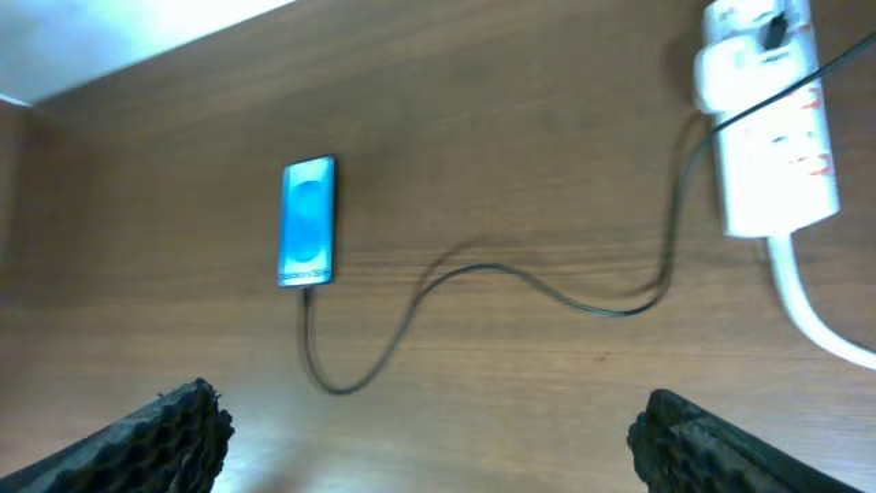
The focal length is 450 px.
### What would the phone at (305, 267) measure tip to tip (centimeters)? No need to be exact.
I'd say 16 centimeters.

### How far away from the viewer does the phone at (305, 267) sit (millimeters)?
Maybe 534 millimeters.

